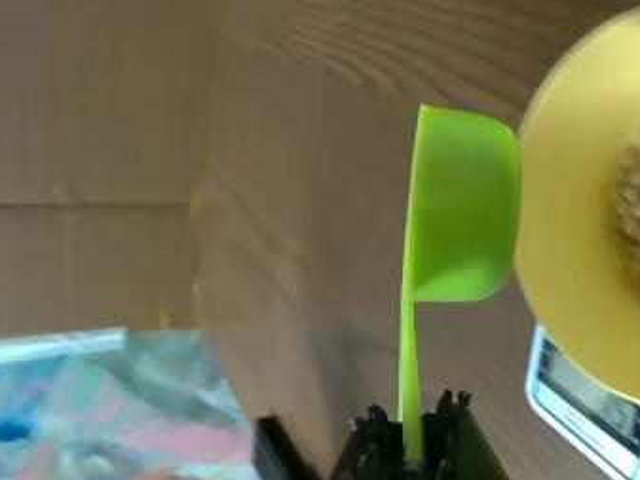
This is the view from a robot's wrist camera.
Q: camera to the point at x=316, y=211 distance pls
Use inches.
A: 23.1 in from the camera.
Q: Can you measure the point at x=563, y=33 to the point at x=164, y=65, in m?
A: 0.672 m or so.
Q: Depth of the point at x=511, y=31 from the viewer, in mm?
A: The camera is 340 mm from the point at x=511, y=31.
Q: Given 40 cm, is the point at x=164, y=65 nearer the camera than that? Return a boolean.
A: False
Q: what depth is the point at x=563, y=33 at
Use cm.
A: It's about 30.6 cm away.
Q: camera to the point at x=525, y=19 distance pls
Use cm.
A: Depth: 33.1 cm.
